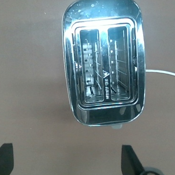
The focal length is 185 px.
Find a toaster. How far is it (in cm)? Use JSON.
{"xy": [103, 78], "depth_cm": 35.5}
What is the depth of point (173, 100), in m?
0.56
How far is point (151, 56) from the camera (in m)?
0.53
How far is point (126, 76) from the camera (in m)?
0.38
